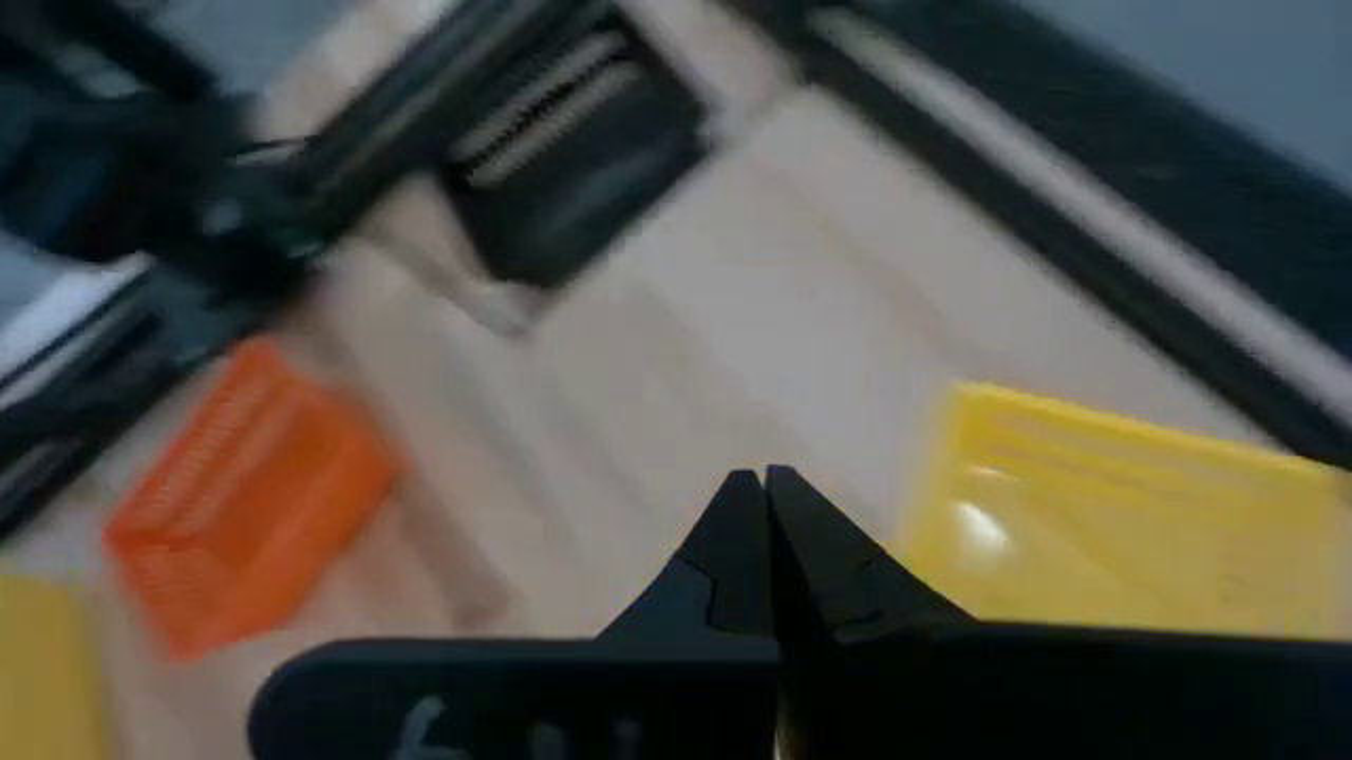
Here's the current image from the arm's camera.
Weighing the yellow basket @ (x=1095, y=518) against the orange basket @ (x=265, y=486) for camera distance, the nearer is the yellow basket.
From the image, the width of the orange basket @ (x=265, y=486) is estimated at 0.154 m.
